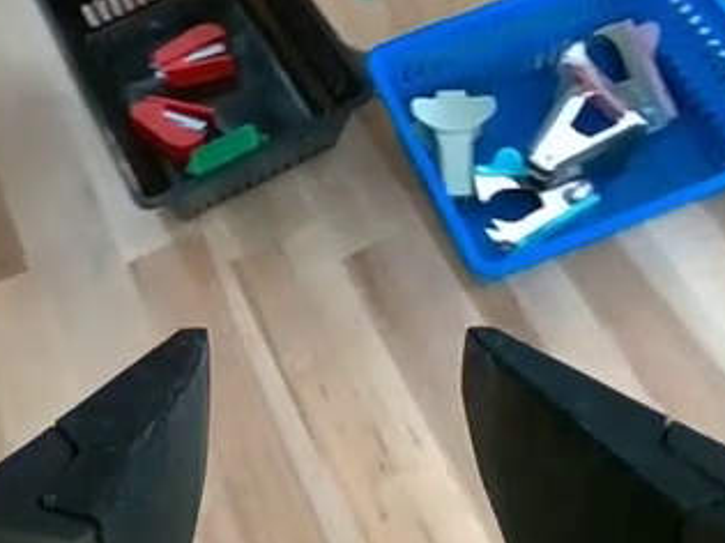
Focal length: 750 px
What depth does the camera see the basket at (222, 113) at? 37.1 cm
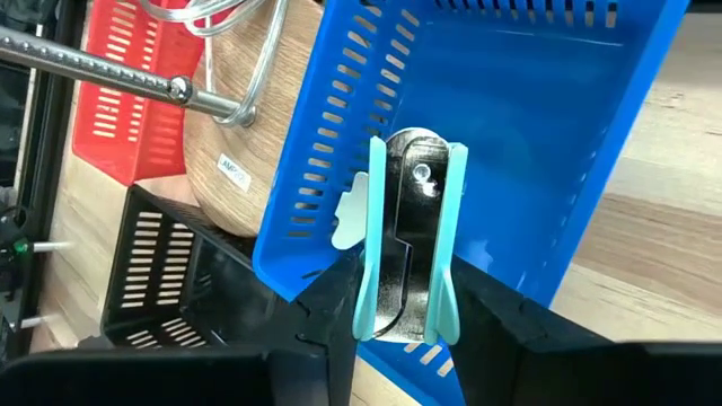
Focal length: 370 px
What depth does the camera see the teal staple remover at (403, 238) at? 9.6 cm
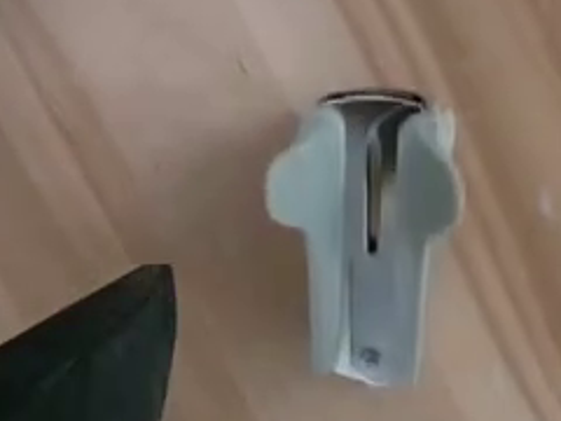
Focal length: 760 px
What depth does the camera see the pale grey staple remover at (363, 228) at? 13.3 cm
